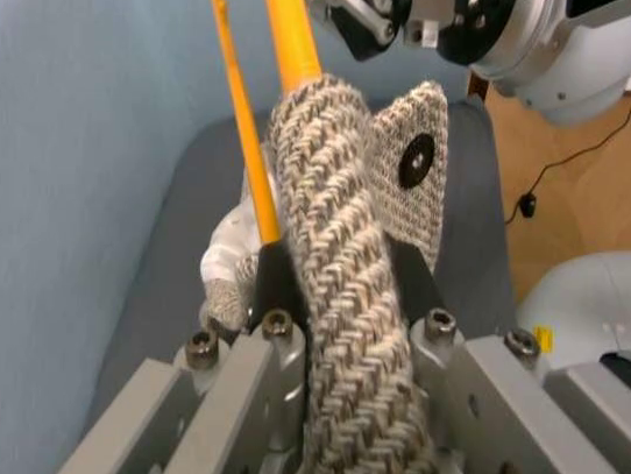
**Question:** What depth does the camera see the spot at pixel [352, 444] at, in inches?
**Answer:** 3.5 in.

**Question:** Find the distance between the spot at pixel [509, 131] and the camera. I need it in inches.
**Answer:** 49.4 in.

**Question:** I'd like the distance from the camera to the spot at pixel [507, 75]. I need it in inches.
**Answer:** 11.7 in.

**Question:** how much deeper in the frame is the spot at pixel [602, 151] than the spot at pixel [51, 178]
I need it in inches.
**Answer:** 26.7 in.

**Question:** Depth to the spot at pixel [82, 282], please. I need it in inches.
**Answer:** 21.4 in.

